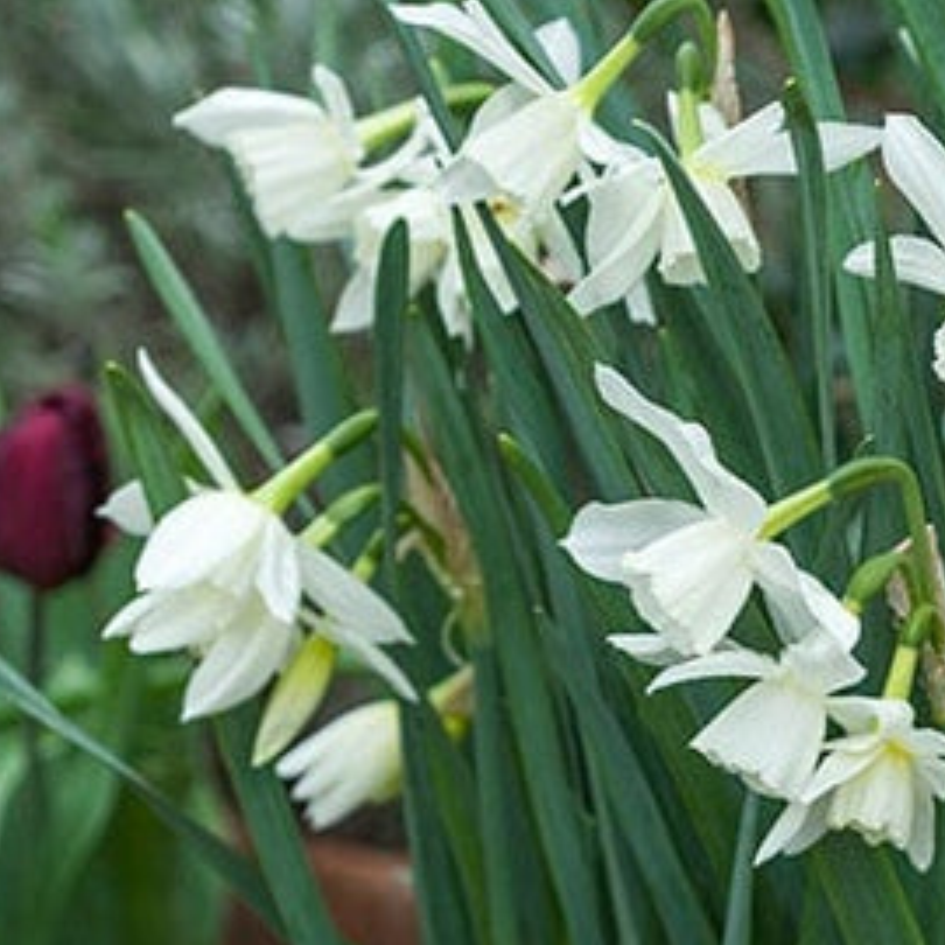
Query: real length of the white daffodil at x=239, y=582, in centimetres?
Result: 6.6
